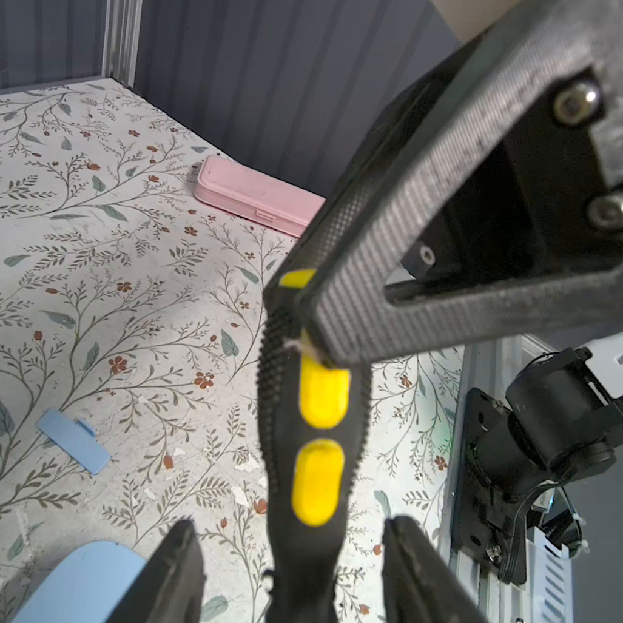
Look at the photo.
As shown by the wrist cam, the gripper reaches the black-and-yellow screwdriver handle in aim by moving up.
